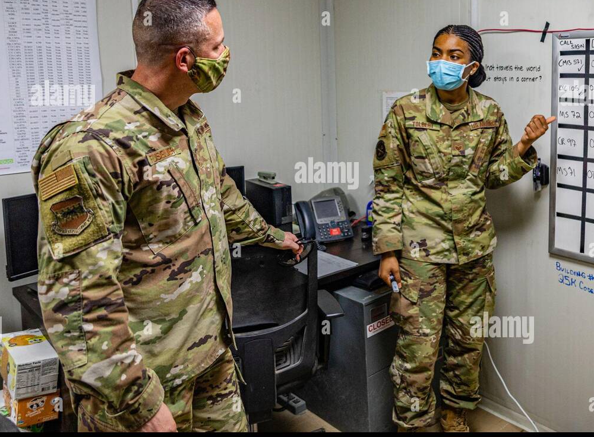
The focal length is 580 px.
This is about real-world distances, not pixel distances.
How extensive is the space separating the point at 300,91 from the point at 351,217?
0.73 metres

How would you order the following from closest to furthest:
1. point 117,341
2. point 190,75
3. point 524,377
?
point 117,341 < point 190,75 < point 524,377

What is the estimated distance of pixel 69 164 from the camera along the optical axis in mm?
1157

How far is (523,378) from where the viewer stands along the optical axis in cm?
245

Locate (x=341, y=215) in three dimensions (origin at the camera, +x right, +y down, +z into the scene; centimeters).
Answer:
(22, -1, 283)

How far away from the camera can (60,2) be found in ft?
7.44

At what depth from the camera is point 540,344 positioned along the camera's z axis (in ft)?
7.74

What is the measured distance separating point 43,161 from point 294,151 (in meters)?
1.99

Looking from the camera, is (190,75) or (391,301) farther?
(391,301)

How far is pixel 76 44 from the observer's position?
2329mm

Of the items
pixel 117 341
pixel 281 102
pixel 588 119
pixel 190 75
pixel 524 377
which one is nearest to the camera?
pixel 117 341

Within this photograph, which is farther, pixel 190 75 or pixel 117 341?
pixel 190 75

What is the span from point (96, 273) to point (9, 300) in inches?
53.4

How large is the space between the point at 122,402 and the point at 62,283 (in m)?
0.26

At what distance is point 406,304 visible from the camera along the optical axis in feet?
7.24

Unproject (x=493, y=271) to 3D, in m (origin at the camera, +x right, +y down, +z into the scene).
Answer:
(0.80, 0.21, 2.33)

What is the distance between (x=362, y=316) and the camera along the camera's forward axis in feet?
7.67

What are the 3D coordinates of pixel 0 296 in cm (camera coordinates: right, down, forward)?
(-112, 29, 226)

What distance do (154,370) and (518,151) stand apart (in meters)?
1.47

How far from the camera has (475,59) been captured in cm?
209

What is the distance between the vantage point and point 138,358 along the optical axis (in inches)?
46.7

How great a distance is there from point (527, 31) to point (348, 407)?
1689mm
